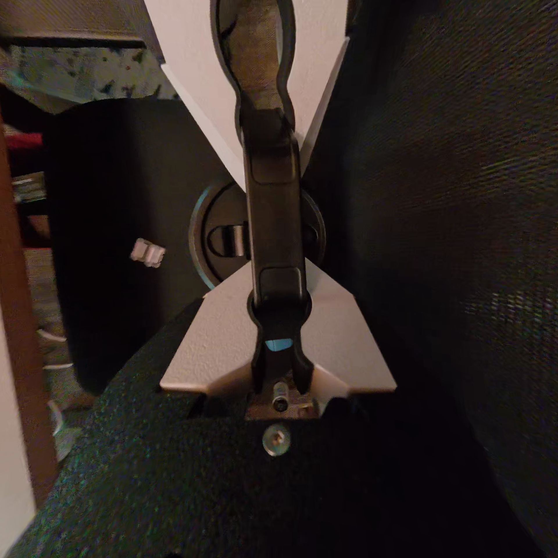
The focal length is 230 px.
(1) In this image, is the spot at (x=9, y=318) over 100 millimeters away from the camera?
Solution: Yes
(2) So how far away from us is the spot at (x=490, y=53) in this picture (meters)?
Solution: 0.076
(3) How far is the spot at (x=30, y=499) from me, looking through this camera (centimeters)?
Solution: 24.8
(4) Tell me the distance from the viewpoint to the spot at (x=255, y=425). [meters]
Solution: 0.052
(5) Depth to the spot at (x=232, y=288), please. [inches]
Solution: 4.0
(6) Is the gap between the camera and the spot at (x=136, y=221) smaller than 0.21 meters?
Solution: No
